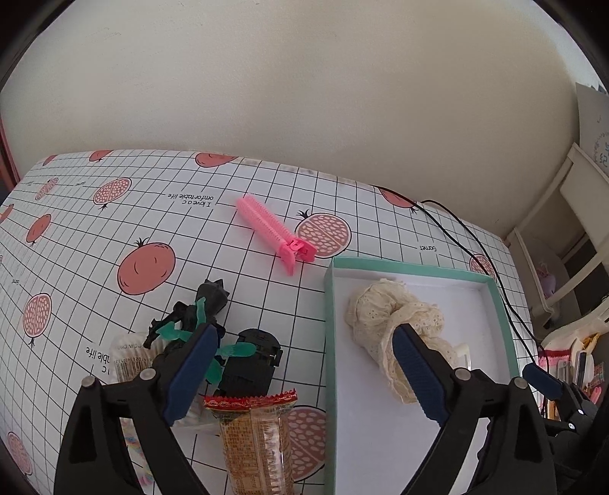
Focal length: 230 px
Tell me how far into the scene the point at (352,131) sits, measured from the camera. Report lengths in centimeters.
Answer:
Roughly 33.1 cm.
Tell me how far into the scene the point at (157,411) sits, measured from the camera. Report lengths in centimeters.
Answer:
Roughly 5.1 cm.
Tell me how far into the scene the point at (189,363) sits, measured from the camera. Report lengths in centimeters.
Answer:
Roughly 7.8 cm.
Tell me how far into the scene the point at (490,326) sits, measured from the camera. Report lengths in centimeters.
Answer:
Roughly 21.4 cm.
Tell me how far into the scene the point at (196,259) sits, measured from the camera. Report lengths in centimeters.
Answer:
Roughly 21.0 cm.
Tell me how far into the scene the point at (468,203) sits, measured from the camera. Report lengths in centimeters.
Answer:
Roughly 34.8 cm.
